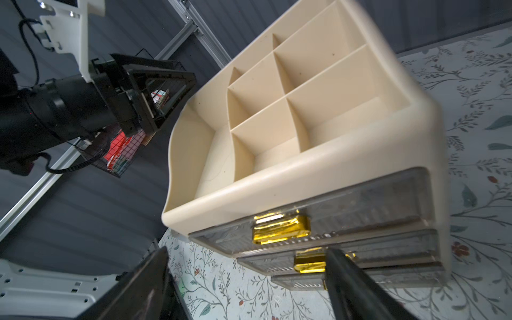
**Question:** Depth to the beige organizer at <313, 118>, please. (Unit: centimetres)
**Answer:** roughly 16.1 cm

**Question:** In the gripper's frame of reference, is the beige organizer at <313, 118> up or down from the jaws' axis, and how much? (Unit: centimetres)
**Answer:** up by 4.5 cm

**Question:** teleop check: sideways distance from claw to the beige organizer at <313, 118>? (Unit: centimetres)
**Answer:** right by 5.7 cm

